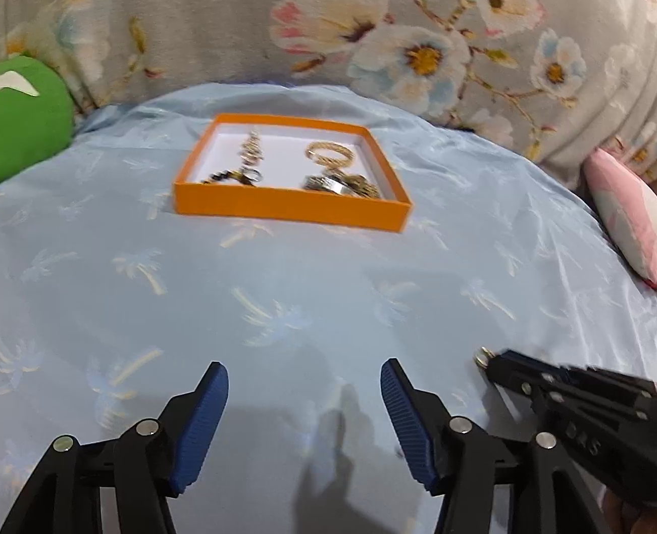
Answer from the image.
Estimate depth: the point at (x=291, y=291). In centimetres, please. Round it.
20 centimeters.
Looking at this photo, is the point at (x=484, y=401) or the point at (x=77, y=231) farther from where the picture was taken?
The point at (x=77, y=231).
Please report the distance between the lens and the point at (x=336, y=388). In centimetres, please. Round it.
15 centimeters.
